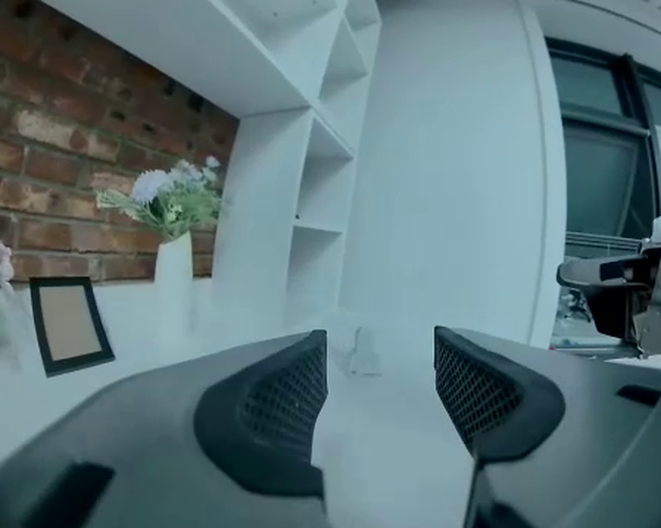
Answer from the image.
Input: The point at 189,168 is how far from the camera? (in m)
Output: about 0.345 m
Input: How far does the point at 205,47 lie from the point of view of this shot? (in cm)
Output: about 24.7 cm
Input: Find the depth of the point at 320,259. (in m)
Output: about 0.717 m
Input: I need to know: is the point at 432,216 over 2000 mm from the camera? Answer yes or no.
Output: no
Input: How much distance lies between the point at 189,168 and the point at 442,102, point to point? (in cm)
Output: about 106.8 cm
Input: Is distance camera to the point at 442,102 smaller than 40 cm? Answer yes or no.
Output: no
